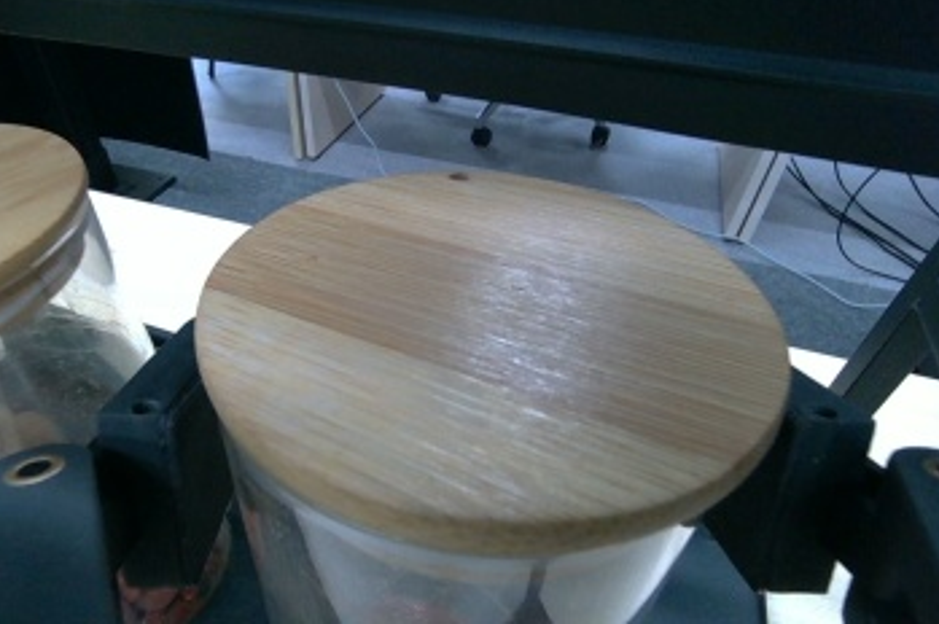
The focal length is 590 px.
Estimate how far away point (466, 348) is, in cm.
6.5
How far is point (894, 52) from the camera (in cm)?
11.7
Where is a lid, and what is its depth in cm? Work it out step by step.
Location: (493, 356)
Endpoints: (197, 328), (781, 401)
Apparent span = √((781 - 197)² + (401 - 328)²) = 589 px
Actual span ≈ 6.3 cm
Depth = focal length × actual span / apparent span = 590 × 6.3 / 589 = 6.3 cm
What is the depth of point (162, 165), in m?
1.71
